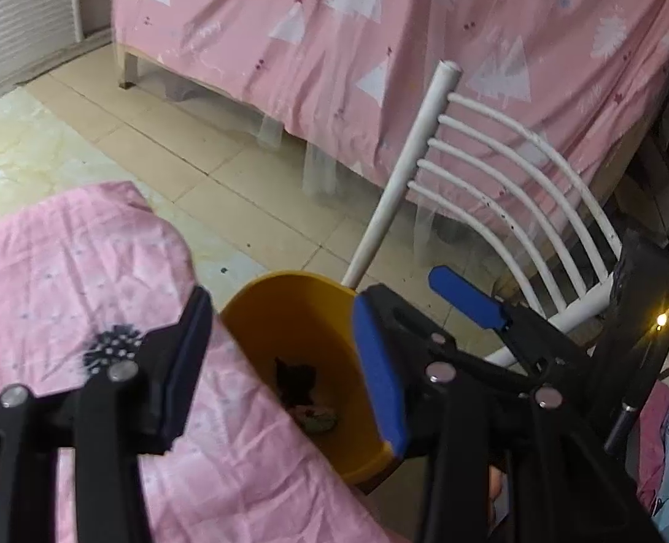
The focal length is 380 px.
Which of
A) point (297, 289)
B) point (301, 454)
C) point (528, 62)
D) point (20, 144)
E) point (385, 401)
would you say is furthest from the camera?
point (20, 144)

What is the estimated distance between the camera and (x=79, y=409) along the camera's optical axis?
0.062m

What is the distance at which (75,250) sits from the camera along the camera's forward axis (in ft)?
0.814

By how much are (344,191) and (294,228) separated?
229 mm

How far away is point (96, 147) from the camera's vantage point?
1.247 metres

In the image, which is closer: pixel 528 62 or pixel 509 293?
pixel 528 62

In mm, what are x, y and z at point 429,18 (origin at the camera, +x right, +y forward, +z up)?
(297, 875, 694)

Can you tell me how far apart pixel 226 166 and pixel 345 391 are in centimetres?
110.9

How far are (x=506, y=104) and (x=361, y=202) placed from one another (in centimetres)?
62.8

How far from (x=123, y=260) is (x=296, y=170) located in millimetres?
1267

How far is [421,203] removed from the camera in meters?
1.173

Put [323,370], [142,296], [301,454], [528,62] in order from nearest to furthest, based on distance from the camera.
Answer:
[301,454]
[142,296]
[323,370]
[528,62]

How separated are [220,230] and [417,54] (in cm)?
84.1

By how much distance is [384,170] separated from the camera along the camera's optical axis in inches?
46.34

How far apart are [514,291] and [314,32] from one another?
43.44 inches

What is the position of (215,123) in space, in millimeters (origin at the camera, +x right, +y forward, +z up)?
(-497, 1458, 623)

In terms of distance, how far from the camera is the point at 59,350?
0.206 meters

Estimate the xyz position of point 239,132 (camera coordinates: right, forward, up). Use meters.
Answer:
(-0.392, 1.473, 0.582)

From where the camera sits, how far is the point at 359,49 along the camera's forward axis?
0.989 metres

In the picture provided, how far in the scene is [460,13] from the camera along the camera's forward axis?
0.880 metres

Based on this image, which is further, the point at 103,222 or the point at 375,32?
the point at 375,32

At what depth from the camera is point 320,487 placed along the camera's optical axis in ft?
0.706

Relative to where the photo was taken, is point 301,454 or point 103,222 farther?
point 103,222
